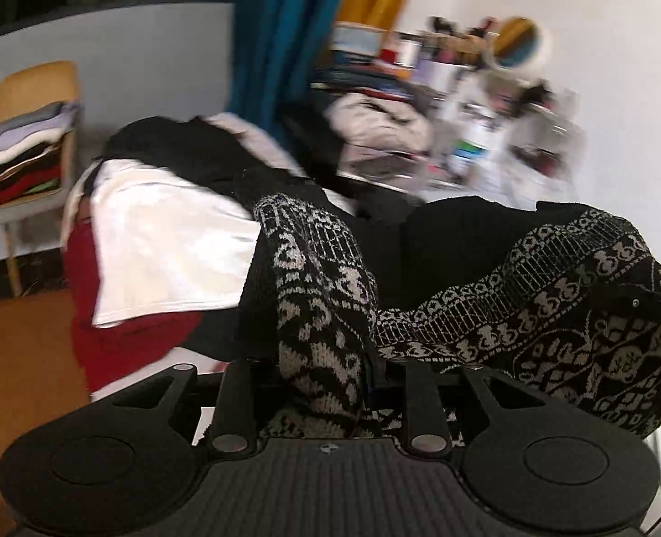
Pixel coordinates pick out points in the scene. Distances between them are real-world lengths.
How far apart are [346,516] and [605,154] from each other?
0.952m

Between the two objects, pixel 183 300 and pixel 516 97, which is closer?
pixel 183 300

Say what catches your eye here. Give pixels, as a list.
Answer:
- patterned sweater (327,308)
- chair (29,94)

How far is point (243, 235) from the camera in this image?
0.625m

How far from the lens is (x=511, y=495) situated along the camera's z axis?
4.2cm

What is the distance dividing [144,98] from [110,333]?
2.134m

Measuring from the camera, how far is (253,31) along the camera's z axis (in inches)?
31.31

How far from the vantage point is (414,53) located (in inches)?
35.55

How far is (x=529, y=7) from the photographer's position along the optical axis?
2.095ft

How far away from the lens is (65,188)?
34.48 inches

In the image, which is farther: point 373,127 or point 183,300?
point 373,127

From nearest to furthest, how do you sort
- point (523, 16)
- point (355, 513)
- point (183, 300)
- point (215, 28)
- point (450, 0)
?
1. point (355, 513)
2. point (183, 300)
3. point (523, 16)
4. point (450, 0)
5. point (215, 28)

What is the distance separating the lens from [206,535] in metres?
0.036

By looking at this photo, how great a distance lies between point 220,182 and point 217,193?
0.074 ft

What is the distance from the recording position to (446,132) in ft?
2.763

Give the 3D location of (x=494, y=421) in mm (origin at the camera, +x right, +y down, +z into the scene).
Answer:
(36, 34, 63)

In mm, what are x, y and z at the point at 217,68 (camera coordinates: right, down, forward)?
(-810, -1421, 2022)

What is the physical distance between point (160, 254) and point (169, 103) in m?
2.107
